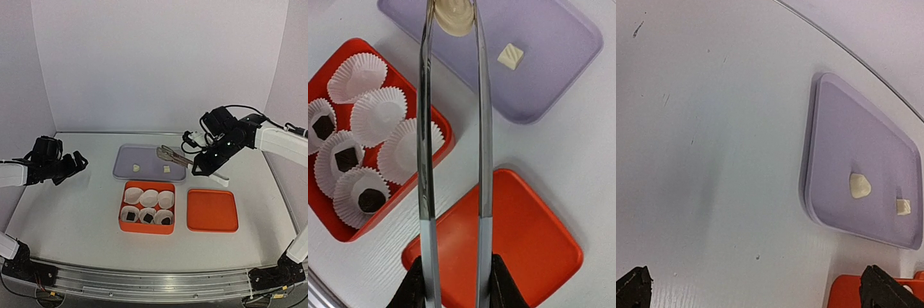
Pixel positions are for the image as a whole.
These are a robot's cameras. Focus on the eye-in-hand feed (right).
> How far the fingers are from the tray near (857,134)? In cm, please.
30.8 centimeters
